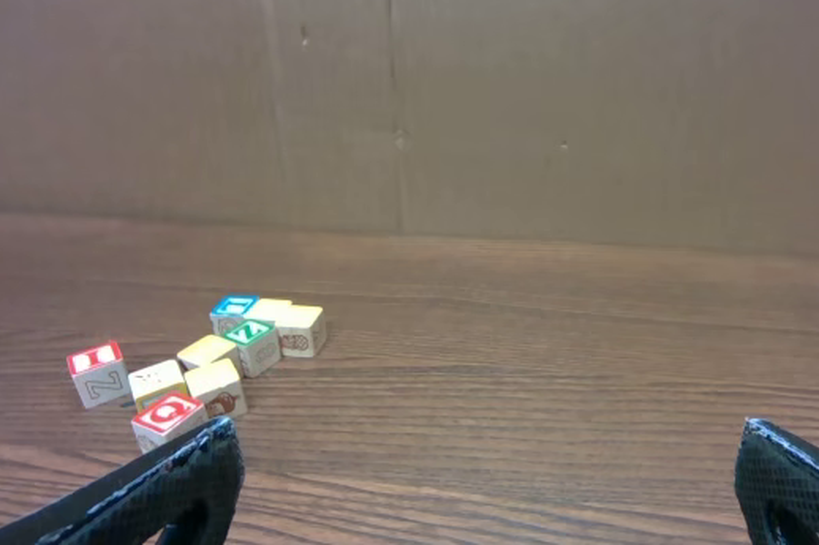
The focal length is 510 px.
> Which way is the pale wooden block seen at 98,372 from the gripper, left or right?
left
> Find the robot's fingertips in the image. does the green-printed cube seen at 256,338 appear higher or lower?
higher
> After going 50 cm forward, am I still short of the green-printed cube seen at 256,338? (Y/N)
N
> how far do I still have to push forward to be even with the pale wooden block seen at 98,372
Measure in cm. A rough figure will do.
22 cm
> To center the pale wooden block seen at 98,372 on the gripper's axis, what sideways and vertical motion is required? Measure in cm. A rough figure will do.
left 27 cm, down 15 cm
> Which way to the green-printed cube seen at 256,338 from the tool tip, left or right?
left
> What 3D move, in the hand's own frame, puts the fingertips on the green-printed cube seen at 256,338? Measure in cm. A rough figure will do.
left 18 cm, down 15 cm, forward 26 cm
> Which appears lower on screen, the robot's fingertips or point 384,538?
point 384,538
